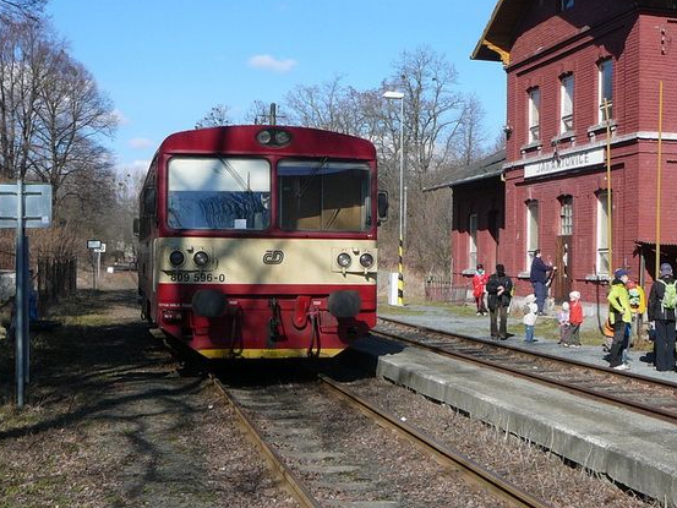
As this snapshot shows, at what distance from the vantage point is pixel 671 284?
13.9 meters

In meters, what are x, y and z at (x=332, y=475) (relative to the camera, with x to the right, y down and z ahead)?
(-0.05, 1.86, 7.84)

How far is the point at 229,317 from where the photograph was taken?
11.5 m

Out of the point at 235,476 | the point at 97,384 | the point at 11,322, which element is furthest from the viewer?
the point at 11,322

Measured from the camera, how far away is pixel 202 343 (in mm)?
11391

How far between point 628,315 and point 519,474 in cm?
683

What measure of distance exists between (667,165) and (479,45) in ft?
32.2

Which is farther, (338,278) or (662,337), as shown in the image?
(662,337)

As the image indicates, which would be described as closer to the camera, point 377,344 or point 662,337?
point 662,337

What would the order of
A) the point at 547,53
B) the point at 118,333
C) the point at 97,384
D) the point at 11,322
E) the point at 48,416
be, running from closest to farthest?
1. the point at 48,416
2. the point at 97,384
3. the point at 11,322
4. the point at 118,333
5. the point at 547,53

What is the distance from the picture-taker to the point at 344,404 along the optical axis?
11421 millimetres

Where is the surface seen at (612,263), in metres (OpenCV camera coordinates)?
(6.56, 0.23, 22.13)

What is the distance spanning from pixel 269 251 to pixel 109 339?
29.4 feet

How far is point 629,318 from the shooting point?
1390 cm

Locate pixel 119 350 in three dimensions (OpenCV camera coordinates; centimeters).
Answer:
(-399, 176, 1715)

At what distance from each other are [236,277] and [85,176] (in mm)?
46757

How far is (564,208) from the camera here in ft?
84.0

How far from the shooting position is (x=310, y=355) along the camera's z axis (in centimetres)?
1187

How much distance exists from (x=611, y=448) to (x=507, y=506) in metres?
1.28

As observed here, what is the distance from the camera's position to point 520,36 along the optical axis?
28.4 m

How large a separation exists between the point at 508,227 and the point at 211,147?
60.8 feet

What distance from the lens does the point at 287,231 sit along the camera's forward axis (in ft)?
38.2

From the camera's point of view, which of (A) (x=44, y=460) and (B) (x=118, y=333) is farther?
(B) (x=118, y=333)
